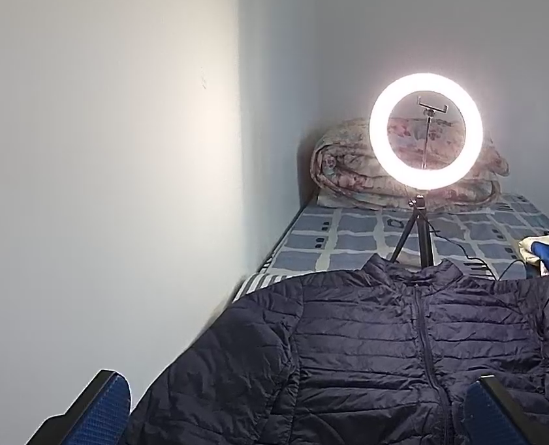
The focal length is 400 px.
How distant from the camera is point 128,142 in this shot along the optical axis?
47.0 centimetres

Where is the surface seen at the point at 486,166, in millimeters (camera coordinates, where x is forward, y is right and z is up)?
(1274, 749, 216)

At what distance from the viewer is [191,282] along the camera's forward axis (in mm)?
663

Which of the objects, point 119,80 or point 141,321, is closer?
point 119,80

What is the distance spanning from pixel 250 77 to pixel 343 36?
1.036m

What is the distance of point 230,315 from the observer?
0.706m

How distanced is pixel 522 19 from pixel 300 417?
192.8cm

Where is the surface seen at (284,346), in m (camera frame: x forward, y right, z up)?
(0.589, 0.014, -0.189)

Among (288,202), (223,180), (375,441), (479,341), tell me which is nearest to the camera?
(375,441)

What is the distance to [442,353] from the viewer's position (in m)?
0.579

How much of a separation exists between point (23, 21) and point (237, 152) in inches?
23.56

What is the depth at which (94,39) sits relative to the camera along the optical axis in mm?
377

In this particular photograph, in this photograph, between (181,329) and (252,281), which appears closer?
(181,329)

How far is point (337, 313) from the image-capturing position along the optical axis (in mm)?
725

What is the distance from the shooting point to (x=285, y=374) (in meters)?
0.533

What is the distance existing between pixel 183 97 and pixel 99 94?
0.208 m

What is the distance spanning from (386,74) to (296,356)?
1502 mm

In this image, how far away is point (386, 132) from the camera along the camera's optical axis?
2.768 feet

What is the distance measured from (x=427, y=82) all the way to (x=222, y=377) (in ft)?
2.377

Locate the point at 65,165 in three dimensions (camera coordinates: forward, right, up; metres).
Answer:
(0.362, -0.211, 0.061)

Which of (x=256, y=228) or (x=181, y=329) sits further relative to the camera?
(x=256, y=228)

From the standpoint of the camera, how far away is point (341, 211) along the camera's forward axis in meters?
1.450

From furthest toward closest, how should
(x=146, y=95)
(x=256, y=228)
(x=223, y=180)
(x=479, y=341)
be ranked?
(x=256, y=228) > (x=223, y=180) > (x=479, y=341) > (x=146, y=95)
